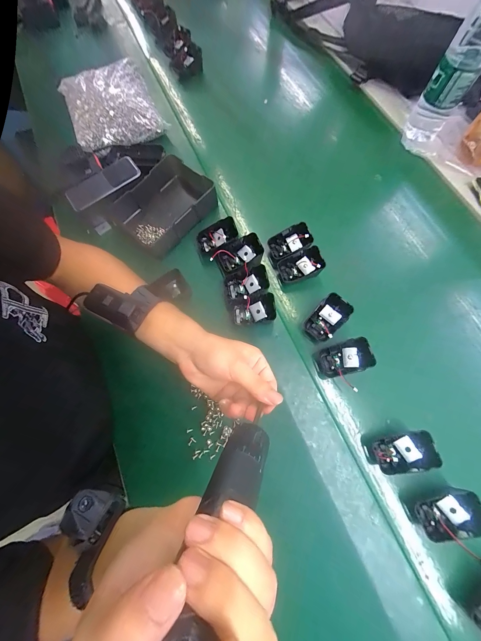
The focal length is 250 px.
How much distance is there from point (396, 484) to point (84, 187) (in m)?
0.657

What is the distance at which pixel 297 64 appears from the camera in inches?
24.22

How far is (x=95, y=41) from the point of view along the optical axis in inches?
25.16

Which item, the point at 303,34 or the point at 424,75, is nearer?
the point at 424,75

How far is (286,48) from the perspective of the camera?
625mm

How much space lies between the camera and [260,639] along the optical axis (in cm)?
10.8

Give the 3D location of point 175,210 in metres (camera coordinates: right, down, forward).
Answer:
(-0.122, -0.208, 0.477)

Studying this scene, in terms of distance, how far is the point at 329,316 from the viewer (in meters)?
0.387

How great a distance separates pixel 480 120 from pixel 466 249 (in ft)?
0.798

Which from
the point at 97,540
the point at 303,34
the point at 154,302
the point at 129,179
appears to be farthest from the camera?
the point at 303,34

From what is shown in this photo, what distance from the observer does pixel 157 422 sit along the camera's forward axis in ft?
1.182

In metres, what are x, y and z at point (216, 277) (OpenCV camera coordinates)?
(-0.042, -0.073, 0.433)

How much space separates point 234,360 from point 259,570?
0.164m

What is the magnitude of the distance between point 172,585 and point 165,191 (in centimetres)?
53.6

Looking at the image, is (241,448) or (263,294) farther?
(263,294)

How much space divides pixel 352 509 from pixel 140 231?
531 millimetres

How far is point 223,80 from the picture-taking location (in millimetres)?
840

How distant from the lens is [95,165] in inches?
18.11

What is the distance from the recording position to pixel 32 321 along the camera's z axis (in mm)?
264

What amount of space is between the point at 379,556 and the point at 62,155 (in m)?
0.771

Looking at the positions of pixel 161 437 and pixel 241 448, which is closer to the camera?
pixel 241 448

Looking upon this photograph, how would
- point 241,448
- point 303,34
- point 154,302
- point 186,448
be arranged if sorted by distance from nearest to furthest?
point 241,448 < point 154,302 < point 186,448 < point 303,34

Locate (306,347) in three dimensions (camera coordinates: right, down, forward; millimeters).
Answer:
(102, 42, 392)
